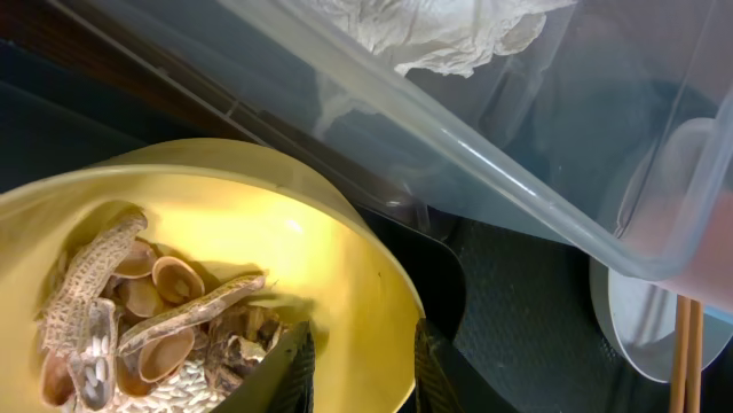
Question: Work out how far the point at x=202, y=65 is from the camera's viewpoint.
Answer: 14.6 centimeters

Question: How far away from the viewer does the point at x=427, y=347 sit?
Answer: 7.7 centimeters

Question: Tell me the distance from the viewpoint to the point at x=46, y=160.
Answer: 12.8 centimeters

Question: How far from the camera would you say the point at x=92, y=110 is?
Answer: 13.2 centimeters

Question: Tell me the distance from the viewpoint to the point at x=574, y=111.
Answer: 22.5 centimeters

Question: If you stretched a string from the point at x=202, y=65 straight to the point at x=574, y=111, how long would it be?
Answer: 20.7 centimeters

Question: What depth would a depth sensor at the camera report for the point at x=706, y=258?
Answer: 19.9 centimeters

